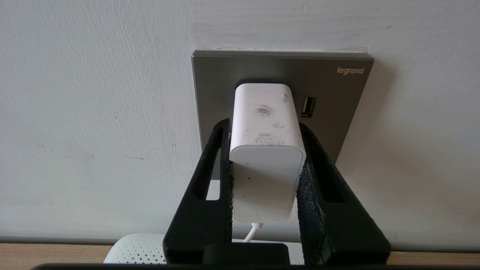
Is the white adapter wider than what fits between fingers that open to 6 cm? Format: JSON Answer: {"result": false}
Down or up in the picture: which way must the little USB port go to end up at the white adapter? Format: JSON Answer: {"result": "down"}
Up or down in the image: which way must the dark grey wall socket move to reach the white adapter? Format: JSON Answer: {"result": "down"}
